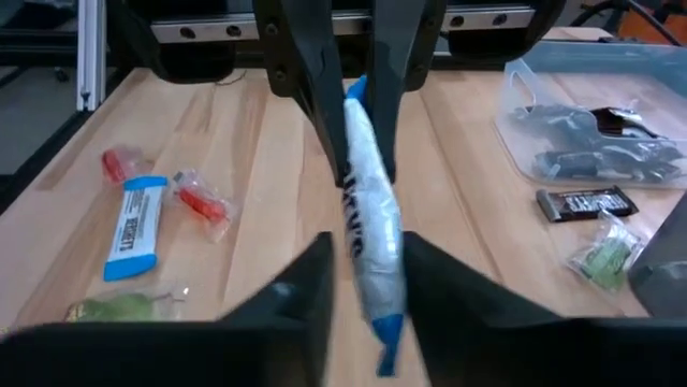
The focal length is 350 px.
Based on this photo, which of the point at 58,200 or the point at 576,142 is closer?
the point at 58,200

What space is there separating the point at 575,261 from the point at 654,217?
4.17 inches

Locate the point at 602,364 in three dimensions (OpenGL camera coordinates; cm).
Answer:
(2.8, -1.9, -3.7)

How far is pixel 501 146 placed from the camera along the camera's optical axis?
35.9 centimetres

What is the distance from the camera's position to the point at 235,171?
31.8 cm

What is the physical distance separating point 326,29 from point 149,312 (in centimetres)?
19.8

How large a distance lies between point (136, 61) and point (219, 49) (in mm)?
371

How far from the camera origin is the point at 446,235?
0.271m

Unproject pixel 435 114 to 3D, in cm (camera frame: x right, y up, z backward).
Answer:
(10.7, 8.6, -40.1)

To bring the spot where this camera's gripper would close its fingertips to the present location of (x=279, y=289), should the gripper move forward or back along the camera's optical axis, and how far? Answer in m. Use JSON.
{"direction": "back", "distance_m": 0.041}

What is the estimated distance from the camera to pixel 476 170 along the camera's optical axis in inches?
12.97

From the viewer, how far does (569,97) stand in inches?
17.27

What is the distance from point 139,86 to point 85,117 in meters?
0.077

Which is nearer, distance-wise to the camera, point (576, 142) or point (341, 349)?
point (341, 349)

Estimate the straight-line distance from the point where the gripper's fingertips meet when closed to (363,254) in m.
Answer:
0.011

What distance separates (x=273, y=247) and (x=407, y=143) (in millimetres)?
179

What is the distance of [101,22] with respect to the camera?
1.311 ft

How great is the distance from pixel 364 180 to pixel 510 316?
0.189ft

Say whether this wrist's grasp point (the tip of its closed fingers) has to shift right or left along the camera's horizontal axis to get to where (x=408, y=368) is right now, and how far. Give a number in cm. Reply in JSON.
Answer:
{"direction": "right", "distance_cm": 2.8}

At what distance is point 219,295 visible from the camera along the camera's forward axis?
8.99 inches

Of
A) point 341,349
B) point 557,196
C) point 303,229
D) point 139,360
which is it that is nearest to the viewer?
point 139,360

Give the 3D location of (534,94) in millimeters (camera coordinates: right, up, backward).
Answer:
(244, 121, -440)

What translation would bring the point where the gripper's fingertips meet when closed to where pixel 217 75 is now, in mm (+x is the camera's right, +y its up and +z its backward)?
(-74, 77, -69)

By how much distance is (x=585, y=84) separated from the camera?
0.468m

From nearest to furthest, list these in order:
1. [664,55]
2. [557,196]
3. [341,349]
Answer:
[341,349]
[557,196]
[664,55]

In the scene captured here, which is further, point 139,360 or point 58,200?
point 58,200

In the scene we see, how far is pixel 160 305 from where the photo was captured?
22.1 centimetres
